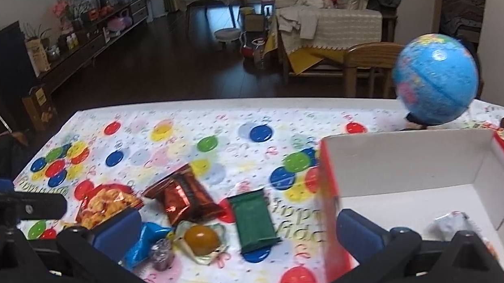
**Question:** Dragging a cursor across the photo from the right edge to the left edge, which would it pass first, the blue globe or the amber jelly cup?
[a] the blue globe
[b] the amber jelly cup
**Answer:** a

**Question:** If you cut the photo in half but wanted to keep the silver wrapper, which half would you keep, left or right?
[a] left
[b] right
**Answer:** b

**Question:** Placing cropped thumbnails of the silver wrapper and the amber jelly cup side by side in their original left-to-right order, which would be at the left end, the silver wrapper or the amber jelly cup?
[a] the amber jelly cup
[b] the silver wrapper
**Answer:** a

